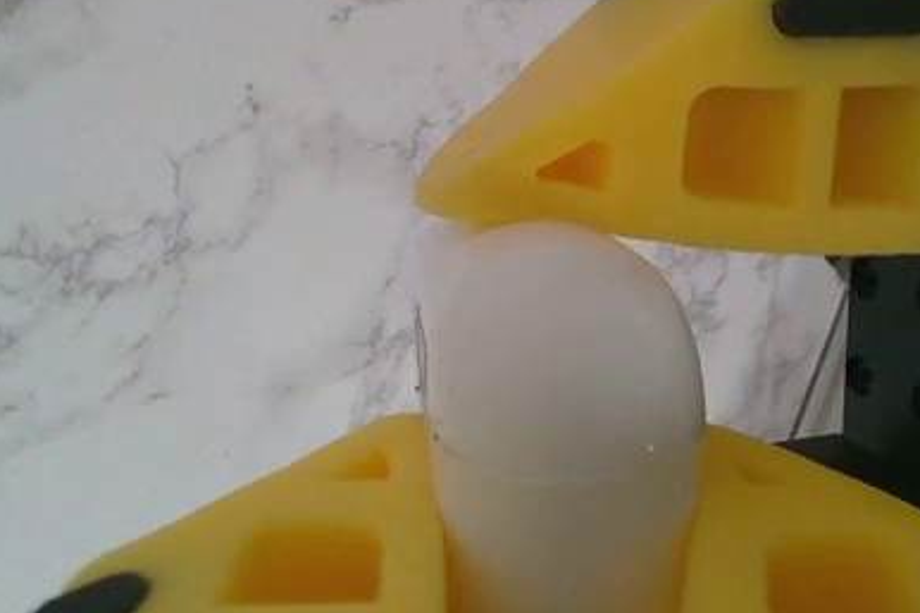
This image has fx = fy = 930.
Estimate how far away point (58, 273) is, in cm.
34.3
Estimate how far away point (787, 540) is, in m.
0.07
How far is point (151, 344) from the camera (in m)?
0.35
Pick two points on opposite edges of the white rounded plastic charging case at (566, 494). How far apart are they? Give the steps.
Physical size ≈ 1.9 cm
Edges: (438, 498), (697, 490)
Apparent size = √((697 - 438)² + (498 - 490)²) = 259 px
